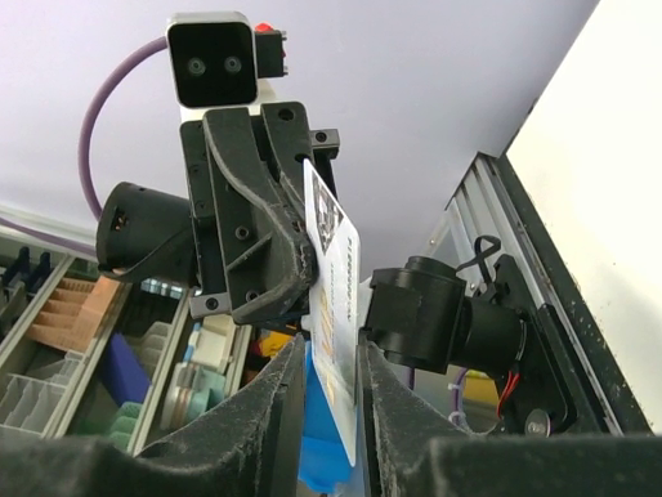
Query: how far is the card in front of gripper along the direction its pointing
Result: 17 mm.
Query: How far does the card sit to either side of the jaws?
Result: Right by 2 mm.
